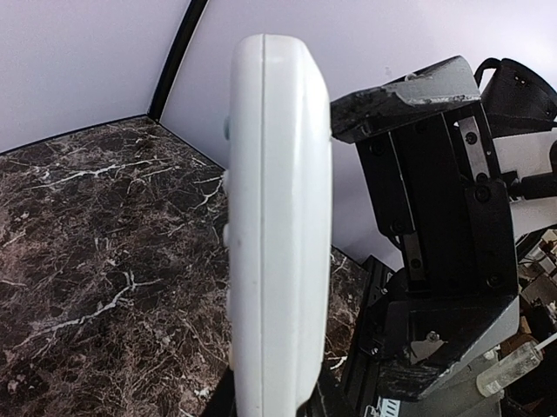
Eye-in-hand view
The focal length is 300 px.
Point 199,391 or point 341,343: which one is nearer the camera?
Answer:
point 199,391
quick q: point 97,211 farther from cam than point 310,405?
Answer:
Yes.
Report the depth value at point 309,42. Measure in centimetres.
Answer:
60
which of point 352,397 and point 412,168 does the camera see from farther away
Answer:
point 412,168
